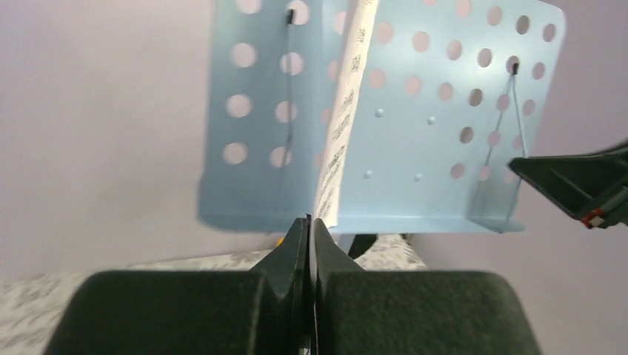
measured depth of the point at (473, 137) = 37.1 cm
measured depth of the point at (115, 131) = 57.7 cm
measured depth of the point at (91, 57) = 50.1 cm
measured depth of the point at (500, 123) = 37.4 cm
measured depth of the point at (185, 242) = 78.9 cm
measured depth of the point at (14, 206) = 57.7 cm
